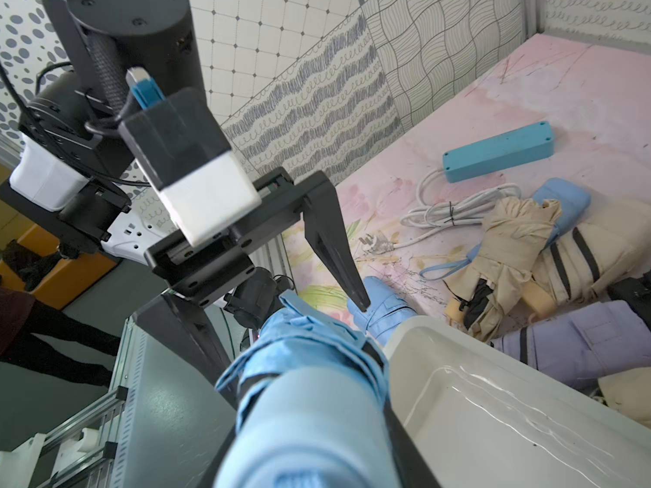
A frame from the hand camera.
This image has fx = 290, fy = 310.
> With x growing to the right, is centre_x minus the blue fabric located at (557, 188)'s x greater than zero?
no
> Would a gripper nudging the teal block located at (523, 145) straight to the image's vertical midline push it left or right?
left
